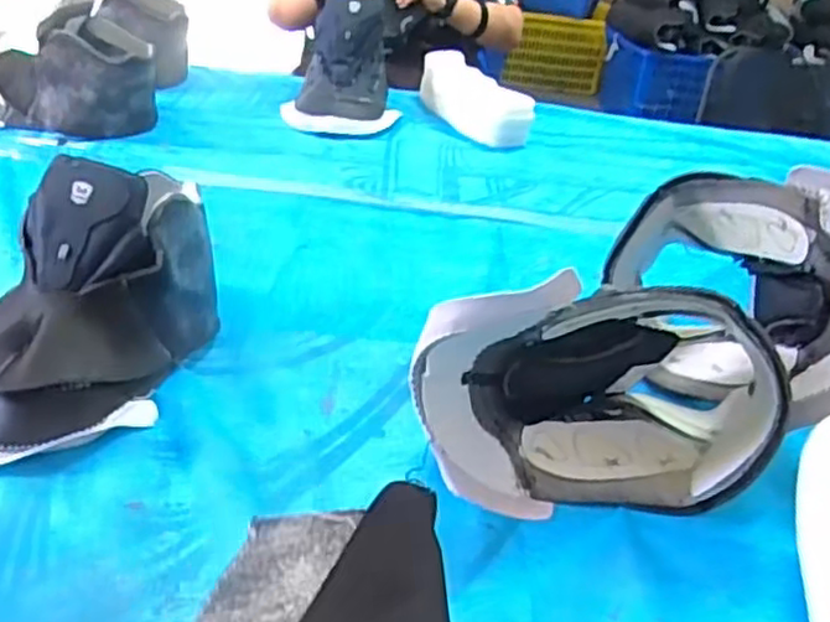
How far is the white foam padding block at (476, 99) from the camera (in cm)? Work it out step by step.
Endpoints: (423, 70), (528, 137)
True span ≈ 20.7 cm
Apparent span = sqrt((528 - 423)^2 + (137 - 70)^2) = 125 px
Focal length ≈ 810 px
Distance = focal length * true span / apparent span = 810 * 20.7 / 125 = 134.1 cm
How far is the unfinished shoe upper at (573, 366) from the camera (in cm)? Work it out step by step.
Endpoints: (410, 396), (789, 385)
True span ≈ 29.4 cm
Apparent span = sqrt((789 - 410)^2 + (396 - 385)^2) = 379 px
Distance = focal length * true span / apparent span = 810 * 29.4 / 379 = 62.8 cm
